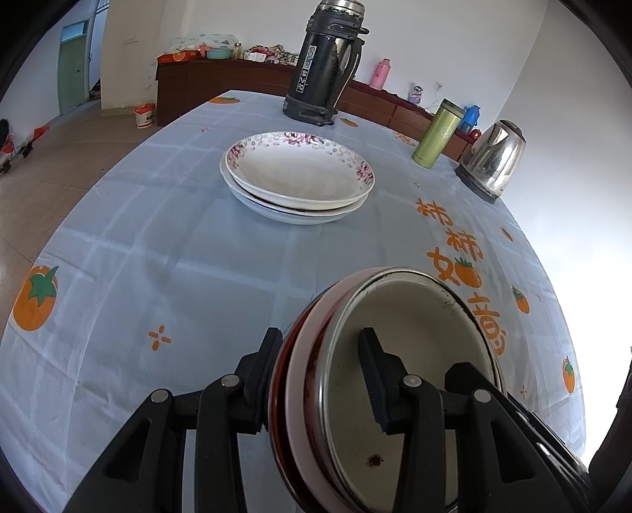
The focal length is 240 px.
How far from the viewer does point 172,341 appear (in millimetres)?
154

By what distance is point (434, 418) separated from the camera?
0.06 m

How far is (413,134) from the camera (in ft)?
6.21

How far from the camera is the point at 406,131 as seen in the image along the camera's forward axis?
1.88 metres

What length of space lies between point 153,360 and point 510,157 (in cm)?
82.4

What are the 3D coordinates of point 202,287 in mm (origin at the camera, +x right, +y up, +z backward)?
(-97, -13, -188)

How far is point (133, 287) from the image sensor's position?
0.17 meters

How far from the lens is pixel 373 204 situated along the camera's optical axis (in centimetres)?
33.3

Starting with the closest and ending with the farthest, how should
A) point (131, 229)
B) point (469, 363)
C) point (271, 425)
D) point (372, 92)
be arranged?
1. point (271, 425)
2. point (469, 363)
3. point (131, 229)
4. point (372, 92)

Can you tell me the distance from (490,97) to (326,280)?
303.9cm

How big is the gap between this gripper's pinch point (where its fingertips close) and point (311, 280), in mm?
97

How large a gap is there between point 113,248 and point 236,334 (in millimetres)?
160

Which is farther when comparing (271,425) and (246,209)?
(246,209)

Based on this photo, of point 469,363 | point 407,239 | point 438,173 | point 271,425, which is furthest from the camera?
point 438,173

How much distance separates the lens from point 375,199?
345mm

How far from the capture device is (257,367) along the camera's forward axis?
0.08 meters

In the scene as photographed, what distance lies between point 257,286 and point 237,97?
0.62 meters

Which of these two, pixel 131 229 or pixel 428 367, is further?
pixel 131 229

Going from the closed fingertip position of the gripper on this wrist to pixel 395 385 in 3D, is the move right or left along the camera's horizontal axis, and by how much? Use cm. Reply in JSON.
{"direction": "right", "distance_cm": 2.7}

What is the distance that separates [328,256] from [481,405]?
20.3 centimetres

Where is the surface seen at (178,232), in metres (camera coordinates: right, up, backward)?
(-0.140, 0.040, -0.213)

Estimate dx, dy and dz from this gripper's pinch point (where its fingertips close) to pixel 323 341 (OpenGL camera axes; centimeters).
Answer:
(0.2, 1.1, 4.8)

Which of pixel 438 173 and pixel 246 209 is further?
pixel 438 173

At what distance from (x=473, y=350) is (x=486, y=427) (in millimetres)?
68

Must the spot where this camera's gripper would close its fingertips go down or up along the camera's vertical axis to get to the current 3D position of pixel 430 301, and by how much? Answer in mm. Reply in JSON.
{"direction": "up", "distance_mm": 20}

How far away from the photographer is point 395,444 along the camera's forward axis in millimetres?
103

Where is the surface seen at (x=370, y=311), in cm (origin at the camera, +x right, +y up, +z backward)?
(2.5, -1.9, -11.4)
